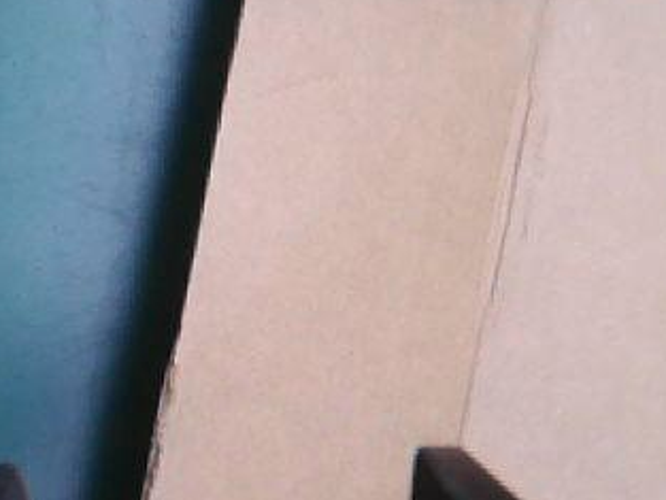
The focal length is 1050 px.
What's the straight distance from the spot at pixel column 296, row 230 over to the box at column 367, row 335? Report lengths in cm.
3.6

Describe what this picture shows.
A close-up of creased tan cardboard beside a blue surface with a dark shadow between them, and dark gripper tips poking in at the bottom edge.

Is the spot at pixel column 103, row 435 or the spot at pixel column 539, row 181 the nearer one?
spot at pixel column 103, row 435

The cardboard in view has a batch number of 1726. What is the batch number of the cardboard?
1726

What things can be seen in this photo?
Cardboard, a blue surface and dark gripper tips

